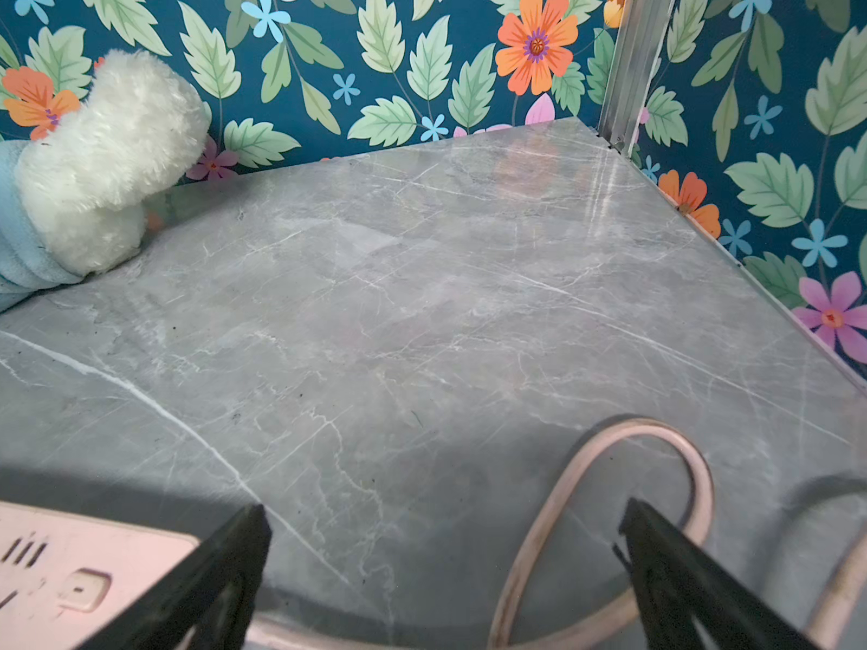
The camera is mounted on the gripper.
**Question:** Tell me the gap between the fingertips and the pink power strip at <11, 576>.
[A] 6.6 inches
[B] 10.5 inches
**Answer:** [A]

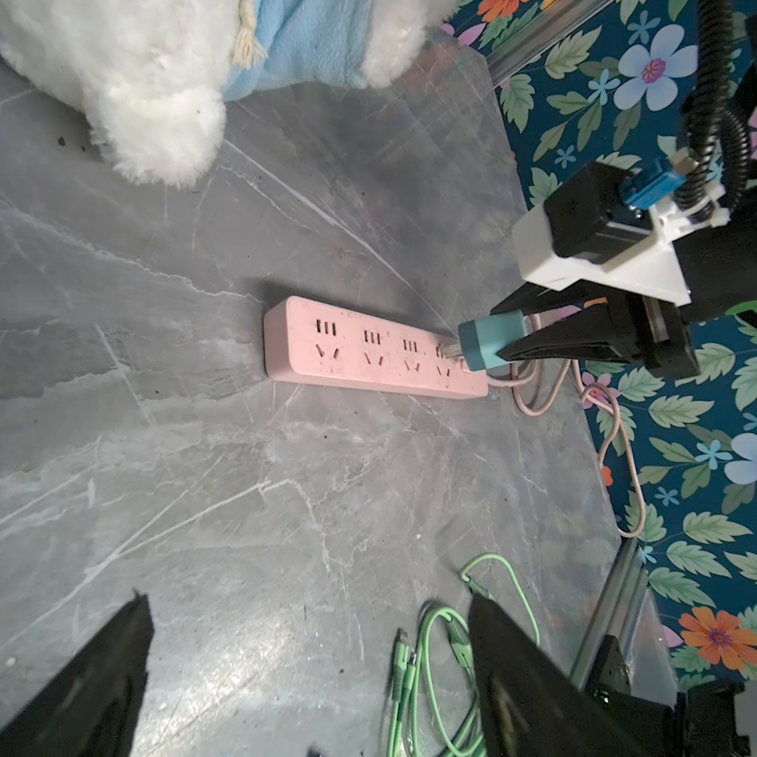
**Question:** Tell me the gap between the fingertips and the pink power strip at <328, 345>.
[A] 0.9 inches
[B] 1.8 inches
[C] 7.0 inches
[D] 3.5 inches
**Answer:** [C]

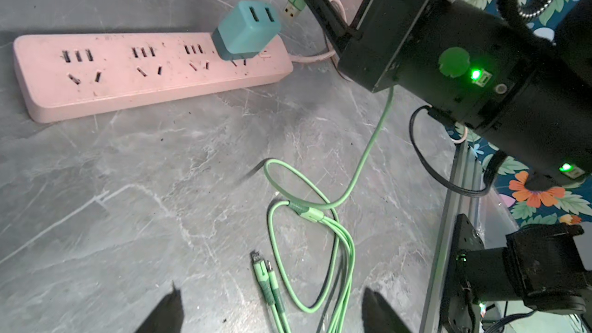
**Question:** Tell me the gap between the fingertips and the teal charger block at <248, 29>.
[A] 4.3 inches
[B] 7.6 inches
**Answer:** [B]

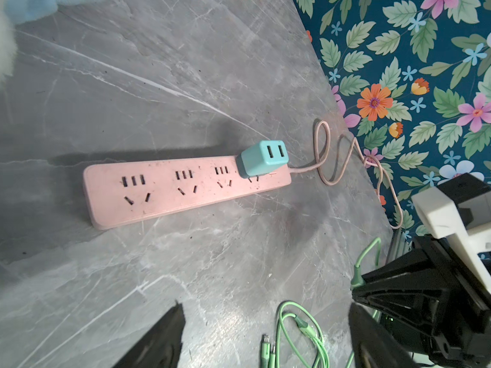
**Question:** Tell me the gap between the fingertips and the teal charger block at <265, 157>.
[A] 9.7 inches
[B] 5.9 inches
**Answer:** [B]

